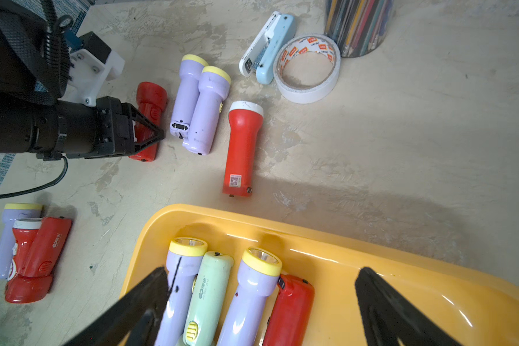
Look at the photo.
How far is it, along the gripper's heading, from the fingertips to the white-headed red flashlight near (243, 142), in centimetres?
That'd be 18.5 centimetres.
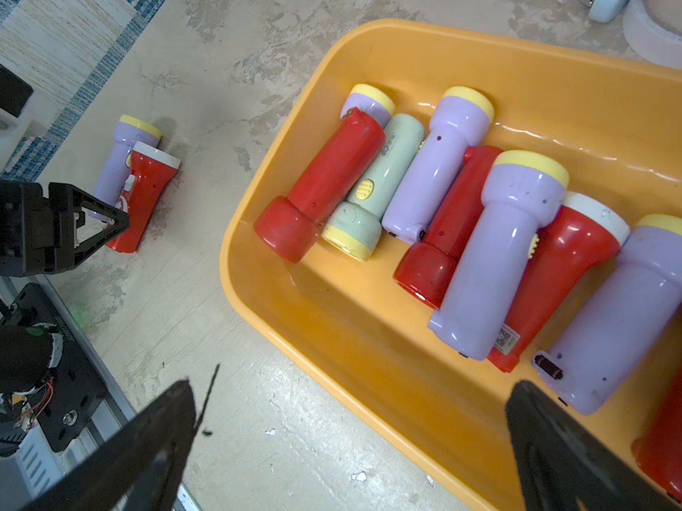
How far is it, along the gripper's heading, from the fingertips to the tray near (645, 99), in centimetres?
That'd be 15.5 centimetres.
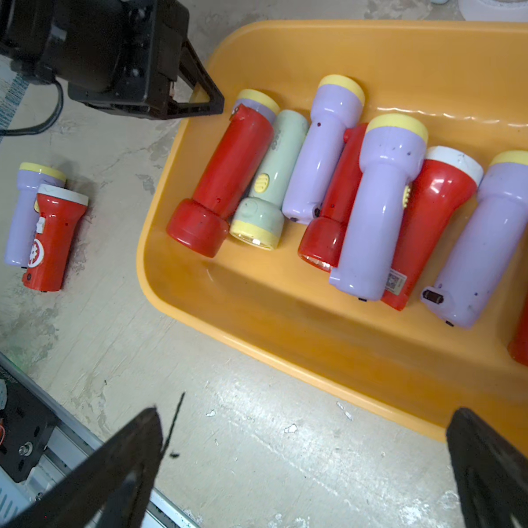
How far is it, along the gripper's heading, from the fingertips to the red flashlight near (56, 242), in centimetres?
That'd be 25.7 centimetres.
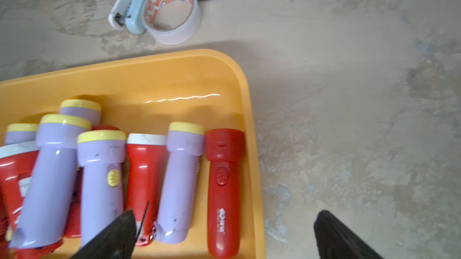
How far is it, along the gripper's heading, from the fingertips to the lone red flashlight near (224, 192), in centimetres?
That'd be 7.9 centimetres.
